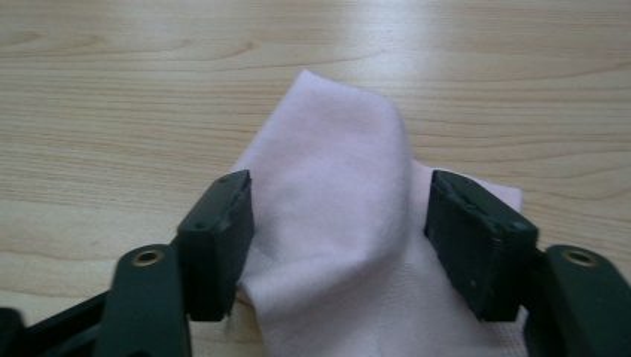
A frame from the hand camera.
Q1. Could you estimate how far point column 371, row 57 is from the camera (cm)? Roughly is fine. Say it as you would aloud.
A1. fifteen centimetres

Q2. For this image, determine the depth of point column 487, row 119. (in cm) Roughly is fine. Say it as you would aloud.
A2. thirteen centimetres

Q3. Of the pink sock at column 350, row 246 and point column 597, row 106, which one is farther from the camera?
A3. point column 597, row 106

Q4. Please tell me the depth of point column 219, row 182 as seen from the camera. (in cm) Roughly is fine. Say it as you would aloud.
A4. nine centimetres

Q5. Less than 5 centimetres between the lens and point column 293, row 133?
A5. no

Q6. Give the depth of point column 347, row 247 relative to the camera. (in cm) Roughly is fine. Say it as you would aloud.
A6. eight centimetres

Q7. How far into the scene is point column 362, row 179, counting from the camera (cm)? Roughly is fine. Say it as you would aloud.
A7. nine centimetres

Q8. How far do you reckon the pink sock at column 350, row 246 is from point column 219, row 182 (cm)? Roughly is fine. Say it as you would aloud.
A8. four centimetres

